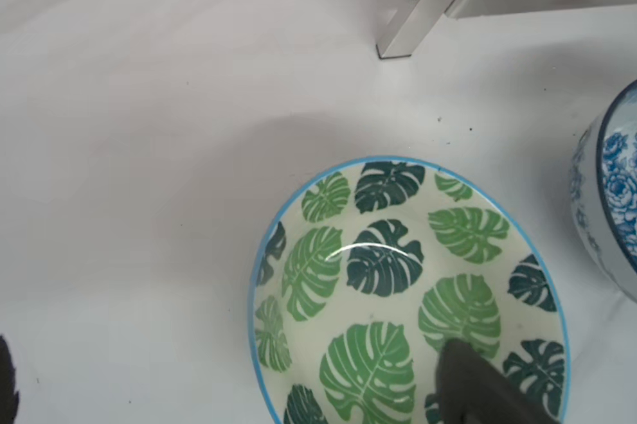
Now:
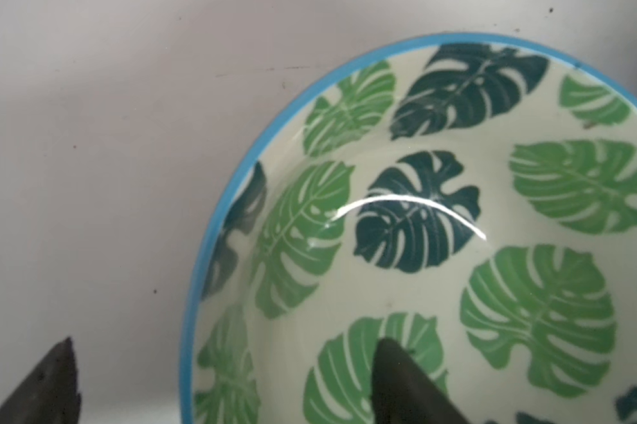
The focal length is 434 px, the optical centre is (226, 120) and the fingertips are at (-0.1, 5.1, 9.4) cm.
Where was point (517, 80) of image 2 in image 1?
[413, 178]
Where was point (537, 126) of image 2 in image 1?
[433, 202]
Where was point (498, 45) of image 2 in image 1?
[396, 161]
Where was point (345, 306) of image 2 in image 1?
[343, 317]
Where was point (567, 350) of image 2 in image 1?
[480, 339]
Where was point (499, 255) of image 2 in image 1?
[438, 284]
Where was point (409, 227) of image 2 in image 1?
[380, 268]
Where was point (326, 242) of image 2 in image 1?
[329, 277]
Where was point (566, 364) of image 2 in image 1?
[480, 348]
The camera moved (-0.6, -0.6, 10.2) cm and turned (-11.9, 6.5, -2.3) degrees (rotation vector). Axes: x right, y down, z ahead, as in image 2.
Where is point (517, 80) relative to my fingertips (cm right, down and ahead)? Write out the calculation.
Same point in image 1: (413, 178)
Lens distortion: small
Without the rotation = (413, 178) rotated by (11.9, -6.5, 2.3) degrees = (355, 93)
Disparity in x = 355 - 517 = -162 px
Pixels from centre = 355 - 226 = 129 px
Depth = (focal length * move right - pixels from centre * move ahead) / disparity = (434 * (-0.6) - 129 * 10.2) / (-162) = (-260.4 - 1315.8) / (-162) = -1576.2 / (-162) = 9.7 cm
Right of the camera = (x - centre x) * depth / focal length = (517 - 226) * 9.7 / 434 = 6.5 cm
Down from the camera = (y - centre y) * depth / focal length = (80 - 120) * 9.7 / 434 = -0.9 cm
From the fingertips = (right, down, depth) - fingertips = (6.5, -0.9, 9.7) - (-0.1, 5.1, 9.4) = (6.6, -6.0, 0.3) cm
Is that point where the fingertips would close? no
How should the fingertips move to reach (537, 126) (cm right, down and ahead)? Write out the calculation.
Same point in image 1: (433, 202)
Lens distortion: small
Without the rotation = (433, 202) rotated by (11.9, -6.5, 2.3) degrees = (371, 116)
Disparity in x = 371 - 537 = -166 px
Pixels from centre = 371 - 226 = 145 px
Depth = (focal length * move right - pixels from centre * move ahead) / disparity = (434 * (-0.6) - 145 * 10.2) / (-166) = (-260.4 - 1479) / (-166) = -1739.4 / (-166) = 10.5 cm
Right of the camera = (x - centre x) * depth / focal length = (537 - 226) * 10.5 / 434 = 7.5 cm
Down from the camera = (y - centre y) * depth / focal length = (126 - 120) * 10.5 / 434 = 0.1 cm
From the fingertips = (right, down, depth) - fingertips = (7.5, 0.1, 10.5) - (-0.1, 5.1, 9.4) = (7.6, -5.0, 1.1) cm
Is that point where the fingertips would close? no
